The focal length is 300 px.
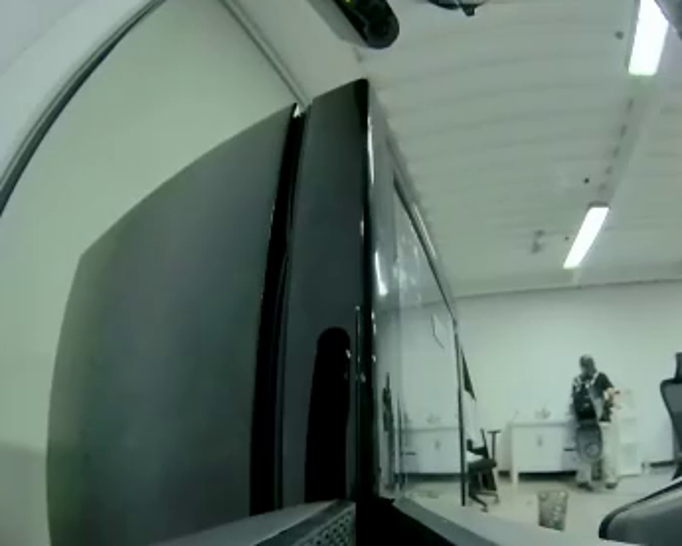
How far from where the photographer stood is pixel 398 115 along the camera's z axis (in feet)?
7.696

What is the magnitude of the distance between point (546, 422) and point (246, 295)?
172.85 inches

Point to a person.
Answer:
(594, 412)

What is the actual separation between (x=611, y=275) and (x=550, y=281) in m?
0.989

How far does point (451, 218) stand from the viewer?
137.03 inches

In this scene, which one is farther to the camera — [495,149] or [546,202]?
[546,202]

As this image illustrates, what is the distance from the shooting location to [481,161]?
265.7cm

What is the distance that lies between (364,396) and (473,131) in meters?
2.819

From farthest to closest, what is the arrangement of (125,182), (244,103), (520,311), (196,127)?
(520,311), (244,103), (196,127), (125,182)

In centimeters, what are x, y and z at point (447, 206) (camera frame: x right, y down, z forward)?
(117.0, -77.4, 330.0)

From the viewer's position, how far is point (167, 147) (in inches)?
37.33

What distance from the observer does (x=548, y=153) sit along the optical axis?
2420mm

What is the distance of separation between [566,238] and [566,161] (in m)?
1.502

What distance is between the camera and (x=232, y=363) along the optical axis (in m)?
0.127

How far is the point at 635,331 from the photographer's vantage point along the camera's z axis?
10.351 feet

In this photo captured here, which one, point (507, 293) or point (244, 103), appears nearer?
point (244, 103)

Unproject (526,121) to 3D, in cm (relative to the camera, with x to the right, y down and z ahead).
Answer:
(145.8, -131.8, 219.1)

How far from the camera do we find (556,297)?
3.952m
